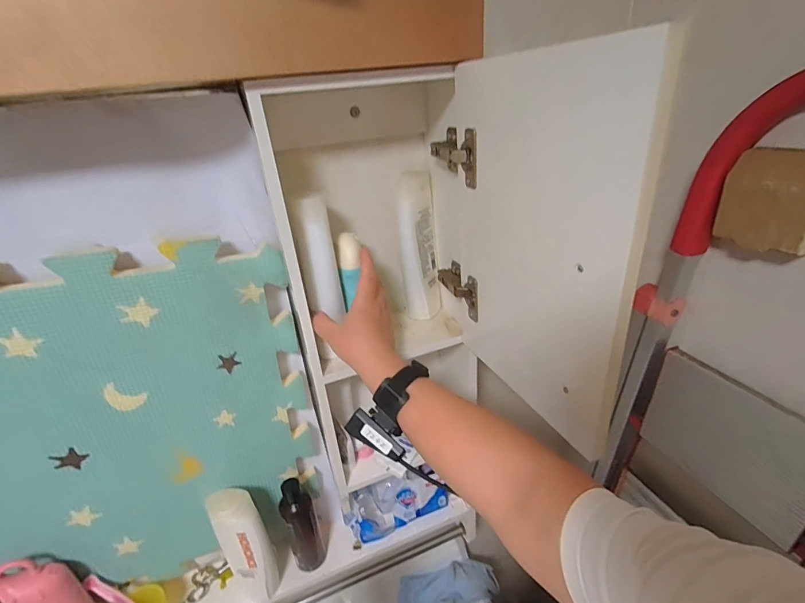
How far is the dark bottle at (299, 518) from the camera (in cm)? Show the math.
Edge pixels: (287, 479), (316, 569)
True size ≈ 15.8 cm
Size in the image = √((316 − 287)² + (569 − 479)²) = 95 px
Focal length ≈ 400 px
Depth = focal length × true size ÷ size in the image = 400 × 15.8 ÷ 95 = 66.5 cm
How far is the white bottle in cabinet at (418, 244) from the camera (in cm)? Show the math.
Edge pixels: (411, 170), (424, 320)
True size ≈ 22.0 cm
Size in the image = √((424 − 411)² + (320 − 170)²) = 151 px
Depth = focal length × true size ÷ size in the image = 400 × 22.0 ÷ 151 = 58.3 cm
